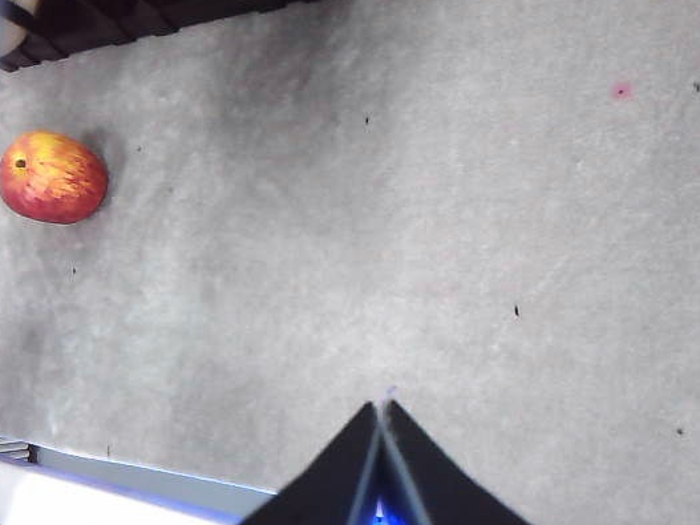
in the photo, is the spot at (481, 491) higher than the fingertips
No.
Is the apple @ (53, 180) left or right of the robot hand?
Left.
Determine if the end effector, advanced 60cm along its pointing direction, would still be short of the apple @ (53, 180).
No.
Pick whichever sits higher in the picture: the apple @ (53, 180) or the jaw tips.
The apple @ (53, 180).
